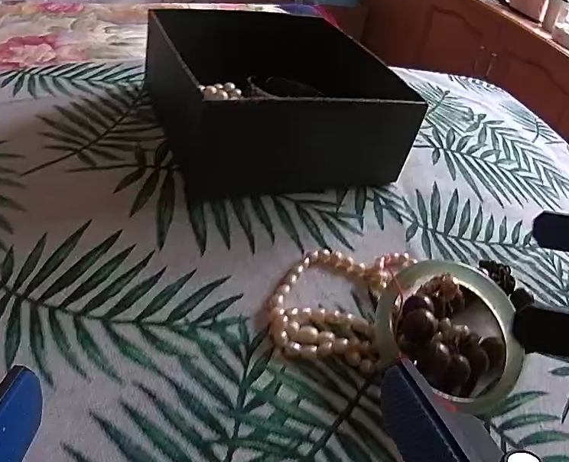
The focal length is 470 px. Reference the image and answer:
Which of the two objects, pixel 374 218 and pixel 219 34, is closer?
pixel 374 218

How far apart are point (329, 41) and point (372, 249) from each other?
162 millimetres

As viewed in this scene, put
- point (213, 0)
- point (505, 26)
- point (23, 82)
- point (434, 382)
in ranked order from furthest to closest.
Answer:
1. point (213, 0)
2. point (505, 26)
3. point (23, 82)
4. point (434, 382)

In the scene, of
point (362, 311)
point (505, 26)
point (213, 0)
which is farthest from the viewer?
point (213, 0)

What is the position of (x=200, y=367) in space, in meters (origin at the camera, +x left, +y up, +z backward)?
(0.029, -0.049, -0.163)

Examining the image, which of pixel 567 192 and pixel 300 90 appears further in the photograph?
pixel 567 192

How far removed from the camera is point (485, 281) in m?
0.203

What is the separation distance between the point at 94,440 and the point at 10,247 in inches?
3.77

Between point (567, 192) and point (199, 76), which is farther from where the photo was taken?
point (567, 192)

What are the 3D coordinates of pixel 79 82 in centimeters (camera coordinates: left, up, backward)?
(13.8, 10.4, -29.0)

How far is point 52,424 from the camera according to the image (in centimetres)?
13.1

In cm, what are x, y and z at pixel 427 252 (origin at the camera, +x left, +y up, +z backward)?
(-7.6, -1.1, -24.2)

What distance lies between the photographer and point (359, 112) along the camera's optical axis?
225mm

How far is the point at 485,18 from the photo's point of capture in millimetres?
1372

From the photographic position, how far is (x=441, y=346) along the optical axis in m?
0.174

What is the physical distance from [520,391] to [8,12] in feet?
4.608

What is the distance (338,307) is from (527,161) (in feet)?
0.876

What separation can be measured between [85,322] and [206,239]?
0.068 m

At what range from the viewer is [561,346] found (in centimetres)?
13.9

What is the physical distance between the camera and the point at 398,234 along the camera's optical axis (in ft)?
0.806

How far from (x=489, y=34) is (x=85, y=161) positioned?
153.0 cm

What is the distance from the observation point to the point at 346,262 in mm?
217

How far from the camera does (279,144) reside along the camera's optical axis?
0.721 feet
